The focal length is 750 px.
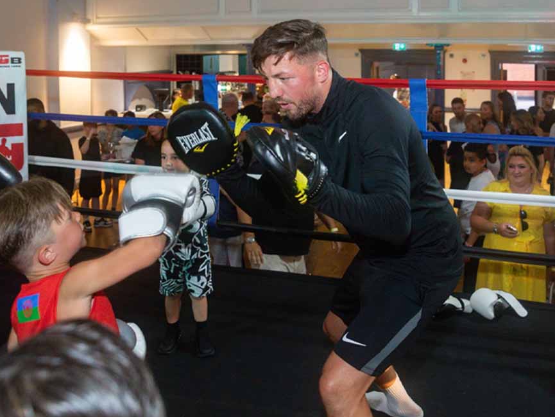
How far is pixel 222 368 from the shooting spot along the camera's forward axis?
2.63m

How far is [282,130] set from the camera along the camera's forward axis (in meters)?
1.50

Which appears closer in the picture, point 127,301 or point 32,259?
point 32,259

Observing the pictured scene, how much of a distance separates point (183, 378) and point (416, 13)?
6.53m

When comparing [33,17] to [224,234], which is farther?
[33,17]

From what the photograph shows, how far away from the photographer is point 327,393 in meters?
1.71

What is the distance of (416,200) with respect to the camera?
1.79 m

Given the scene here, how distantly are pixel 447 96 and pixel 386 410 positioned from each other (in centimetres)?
1017

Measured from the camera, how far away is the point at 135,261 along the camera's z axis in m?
1.29

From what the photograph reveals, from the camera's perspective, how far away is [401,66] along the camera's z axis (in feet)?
36.8

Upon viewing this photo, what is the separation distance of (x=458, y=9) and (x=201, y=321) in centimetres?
631

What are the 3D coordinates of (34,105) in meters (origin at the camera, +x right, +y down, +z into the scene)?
(-1.50, -0.64, 4.63)

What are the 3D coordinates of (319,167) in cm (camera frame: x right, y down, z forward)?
(8, -8, 148)

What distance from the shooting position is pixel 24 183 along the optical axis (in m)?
1.48

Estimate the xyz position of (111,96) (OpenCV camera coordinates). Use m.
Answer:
(-2.20, -1.50, 10.00)

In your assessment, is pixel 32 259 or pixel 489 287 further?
pixel 489 287

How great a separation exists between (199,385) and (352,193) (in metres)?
1.22

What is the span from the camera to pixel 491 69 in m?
10.8

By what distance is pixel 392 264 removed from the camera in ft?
5.97

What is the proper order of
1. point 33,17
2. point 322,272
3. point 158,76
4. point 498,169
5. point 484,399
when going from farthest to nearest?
point 33,17
point 498,169
point 322,272
point 158,76
point 484,399

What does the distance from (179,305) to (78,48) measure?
7.11 metres

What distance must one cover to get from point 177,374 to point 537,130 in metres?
4.40

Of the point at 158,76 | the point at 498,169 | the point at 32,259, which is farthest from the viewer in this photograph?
the point at 498,169
